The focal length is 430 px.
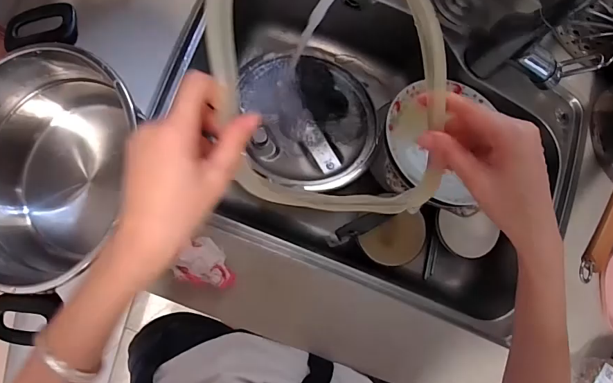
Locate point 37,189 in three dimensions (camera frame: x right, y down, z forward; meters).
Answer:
(-0.351, -0.020, 0.485)

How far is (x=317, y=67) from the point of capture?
28.15 inches

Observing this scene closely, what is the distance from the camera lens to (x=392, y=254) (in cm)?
69.5

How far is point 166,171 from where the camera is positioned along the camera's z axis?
243 millimetres

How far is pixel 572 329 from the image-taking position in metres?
0.547

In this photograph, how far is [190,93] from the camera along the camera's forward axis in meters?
0.253

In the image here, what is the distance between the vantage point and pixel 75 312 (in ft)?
0.792

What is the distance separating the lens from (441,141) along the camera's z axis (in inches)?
11.46

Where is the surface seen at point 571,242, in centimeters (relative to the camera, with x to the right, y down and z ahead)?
(40.5, 4.9, 55.3)

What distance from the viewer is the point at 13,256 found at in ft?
1.264

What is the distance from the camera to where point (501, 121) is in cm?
26.3
